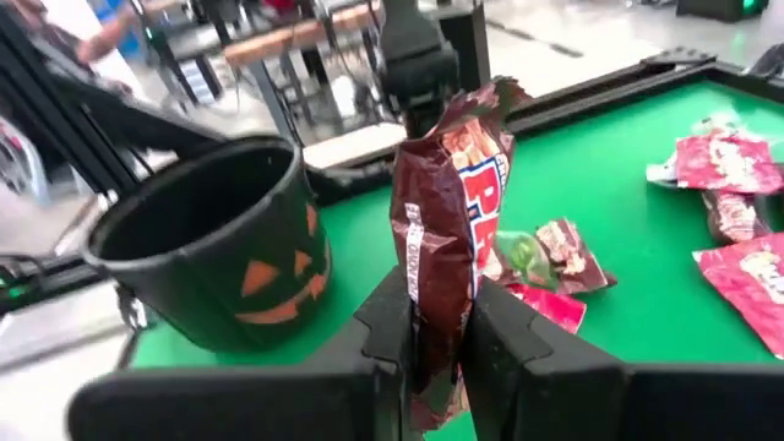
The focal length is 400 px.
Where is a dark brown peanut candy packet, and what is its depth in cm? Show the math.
Location: (453, 164)
Opposite edges: (394, 232), (488, 254)
Apparent size = √((488 - 394)² + (254 - 232)²) = 97 px
Actual size ≈ 2.0 cm
Depth = focal length · actual size / apparent size = 400 · 2.0 / 97 = 8.2 cm
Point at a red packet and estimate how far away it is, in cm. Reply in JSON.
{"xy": [741, 267], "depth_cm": 27.8}
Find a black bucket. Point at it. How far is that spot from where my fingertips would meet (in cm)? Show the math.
Where the fingertips would meet: pixel (429, 286), depth ≈ 10.9 cm
Black bucket: pixel (208, 240), depth ≈ 24.4 cm
Ahead = object depth - fingertip depth = 24.4 - 10.9 = 13.5 cm
Right of the fingertips ≈ -12.2 cm
Down from the fingertips ≈ -0.5 cm
Total distance = √(ahead² + right² + down²) = √(13.5² + (-12.2)² + (-0.5)²) = 18.2 cm
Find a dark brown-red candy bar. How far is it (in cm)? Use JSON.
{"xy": [581, 276], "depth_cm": 29.0}
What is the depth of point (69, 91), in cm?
37.0
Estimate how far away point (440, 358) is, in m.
0.087
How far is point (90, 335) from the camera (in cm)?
42.4
